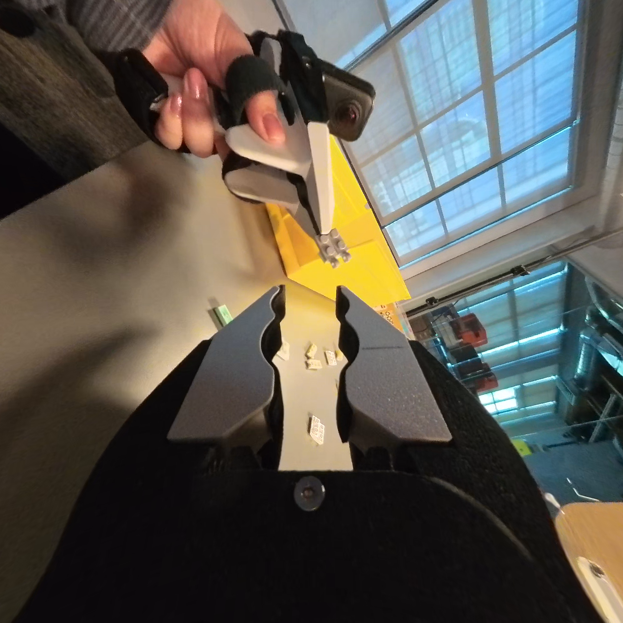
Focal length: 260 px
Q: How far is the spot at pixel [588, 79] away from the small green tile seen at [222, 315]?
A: roughly 3.850 m
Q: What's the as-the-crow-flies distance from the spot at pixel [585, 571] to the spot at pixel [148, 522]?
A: roughly 0.528 m
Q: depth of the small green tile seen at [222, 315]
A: roughly 0.168 m
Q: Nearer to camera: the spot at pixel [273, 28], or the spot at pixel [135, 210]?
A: the spot at pixel [135, 210]
